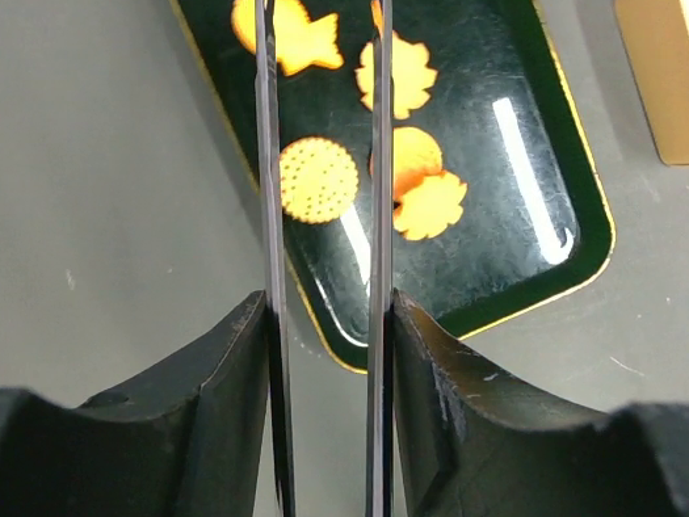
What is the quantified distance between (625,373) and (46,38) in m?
0.407

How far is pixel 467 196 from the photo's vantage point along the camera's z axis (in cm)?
30.8

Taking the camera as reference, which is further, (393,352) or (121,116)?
(121,116)

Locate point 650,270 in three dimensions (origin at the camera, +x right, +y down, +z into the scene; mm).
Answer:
(194, 8, 330)

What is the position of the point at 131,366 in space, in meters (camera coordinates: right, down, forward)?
(-0.130, 0.066, 0.309)

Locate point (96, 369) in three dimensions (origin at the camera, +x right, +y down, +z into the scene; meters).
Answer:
(-0.151, 0.067, 0.307)

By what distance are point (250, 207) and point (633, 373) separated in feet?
0.879

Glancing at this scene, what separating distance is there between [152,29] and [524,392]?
11.18 inches

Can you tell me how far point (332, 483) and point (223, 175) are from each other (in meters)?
0.207

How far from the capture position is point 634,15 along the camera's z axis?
0.289 metres

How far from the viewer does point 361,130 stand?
296mm

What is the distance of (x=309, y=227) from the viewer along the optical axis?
30.2 cm

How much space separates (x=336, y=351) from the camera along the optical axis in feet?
0.985

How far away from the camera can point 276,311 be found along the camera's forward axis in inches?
5.47

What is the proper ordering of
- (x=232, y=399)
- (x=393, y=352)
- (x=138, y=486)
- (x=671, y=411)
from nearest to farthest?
(x=671, y=411)
(x=138, y=486)
(x=232, y=399)
(x=393, y=352)

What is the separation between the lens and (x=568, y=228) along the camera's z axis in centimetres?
31.8

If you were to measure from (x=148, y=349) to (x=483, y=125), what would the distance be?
0.241 m

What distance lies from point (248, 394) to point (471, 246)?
0.229m

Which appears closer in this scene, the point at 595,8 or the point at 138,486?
the point at 138,486

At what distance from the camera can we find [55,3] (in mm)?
272

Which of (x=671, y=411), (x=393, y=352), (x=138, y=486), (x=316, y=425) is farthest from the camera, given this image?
(x=316, y=425)

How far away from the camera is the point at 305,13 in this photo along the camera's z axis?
27.9 centimetres
